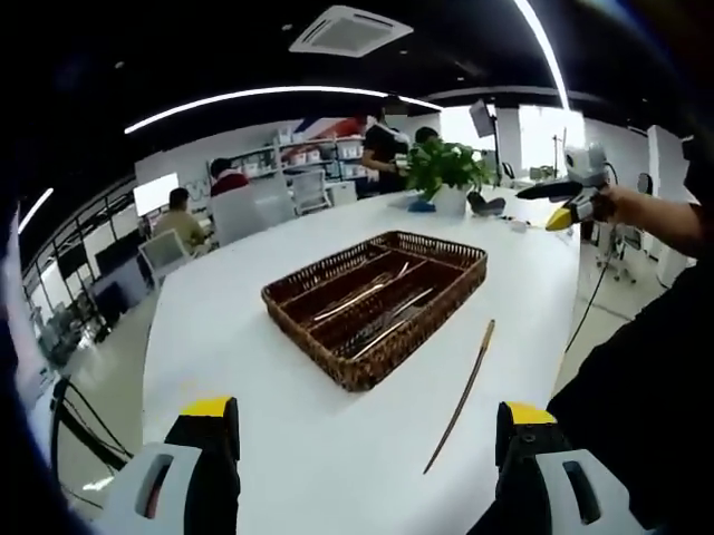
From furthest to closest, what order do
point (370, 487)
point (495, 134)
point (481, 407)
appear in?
point (495, 134), point (481, 407), point (370, 487)

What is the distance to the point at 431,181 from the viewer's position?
0.805 metres

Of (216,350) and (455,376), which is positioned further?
(216,350)

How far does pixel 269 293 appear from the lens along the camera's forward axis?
0.385m

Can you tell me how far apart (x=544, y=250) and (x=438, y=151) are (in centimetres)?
51.2

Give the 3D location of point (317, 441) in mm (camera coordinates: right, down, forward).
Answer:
(-53, 155, 197)

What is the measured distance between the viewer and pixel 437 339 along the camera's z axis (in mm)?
308

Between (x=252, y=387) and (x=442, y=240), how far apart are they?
0.439 m

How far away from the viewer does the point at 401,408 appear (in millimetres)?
225

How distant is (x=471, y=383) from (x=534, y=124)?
5.542 m

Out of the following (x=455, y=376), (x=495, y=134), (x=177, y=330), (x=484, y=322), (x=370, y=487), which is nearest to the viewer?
(x=370, y=487)

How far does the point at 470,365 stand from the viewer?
0.261 meters

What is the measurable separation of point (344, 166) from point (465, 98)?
10.479ft

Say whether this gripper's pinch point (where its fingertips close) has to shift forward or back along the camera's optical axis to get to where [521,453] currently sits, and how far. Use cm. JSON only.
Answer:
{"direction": "back", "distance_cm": 6.9}

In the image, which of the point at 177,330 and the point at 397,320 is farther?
the point at 177,330

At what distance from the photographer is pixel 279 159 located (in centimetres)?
366.4

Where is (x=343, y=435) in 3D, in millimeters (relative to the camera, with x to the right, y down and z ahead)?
(-27, 149, 204)

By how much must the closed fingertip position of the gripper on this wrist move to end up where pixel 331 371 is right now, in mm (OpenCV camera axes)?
(-40, 44, 128)

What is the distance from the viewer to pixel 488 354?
0.269 metres

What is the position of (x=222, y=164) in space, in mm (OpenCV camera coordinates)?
(-1379, -1155, 1666)

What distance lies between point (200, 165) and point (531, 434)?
4.833m

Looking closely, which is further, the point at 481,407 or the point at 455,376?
the point at 455,376

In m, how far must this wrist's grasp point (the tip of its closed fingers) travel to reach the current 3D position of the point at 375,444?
0.123

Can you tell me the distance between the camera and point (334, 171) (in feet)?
13.287

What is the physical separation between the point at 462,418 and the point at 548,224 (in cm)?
28.2

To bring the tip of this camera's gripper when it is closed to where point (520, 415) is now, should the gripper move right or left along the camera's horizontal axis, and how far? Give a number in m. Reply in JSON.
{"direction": "right", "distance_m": 0.069}

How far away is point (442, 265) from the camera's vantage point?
0.388 meters
